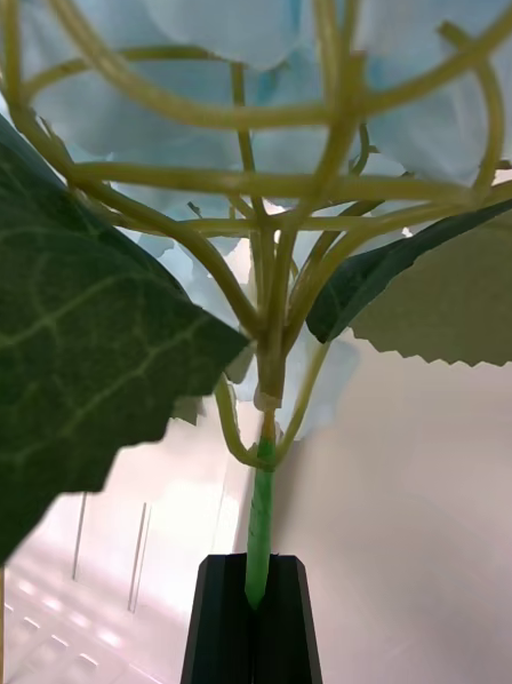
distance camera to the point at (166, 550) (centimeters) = 27.1
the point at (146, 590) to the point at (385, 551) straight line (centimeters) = 15.3
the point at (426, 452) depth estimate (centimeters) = 21.4
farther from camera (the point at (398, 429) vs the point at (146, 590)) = point at (146, 590)
